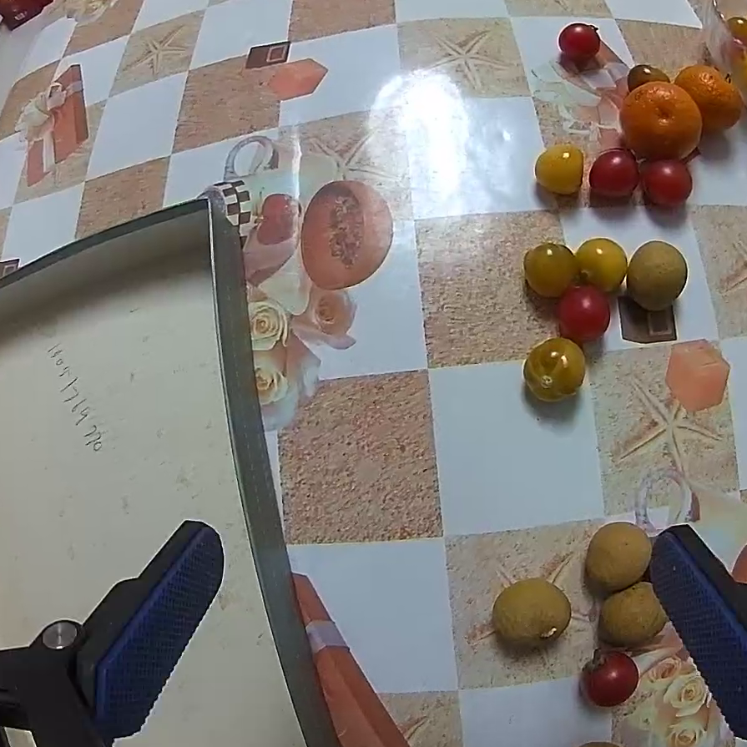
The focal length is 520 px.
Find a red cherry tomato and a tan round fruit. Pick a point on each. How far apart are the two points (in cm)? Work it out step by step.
Red cherry tomato: pixel (584, 307), depth ≈ 18.8 cm
Tan round fruit: pixel (621, 547), depth ≈ 16.9 cm
Gap across the image ≈ 8.8 cm
Depth gap = 18.8 - 16.9 = 1.9 cm
Distance = √(gap across the image² + depth gap²) = √(8.8² + 1.9²) = 9.0 cm
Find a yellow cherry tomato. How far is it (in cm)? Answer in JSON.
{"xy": [603, 261], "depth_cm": 19.0}
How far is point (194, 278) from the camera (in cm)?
21.2
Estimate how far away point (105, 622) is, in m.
0.068
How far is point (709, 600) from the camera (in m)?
0.078
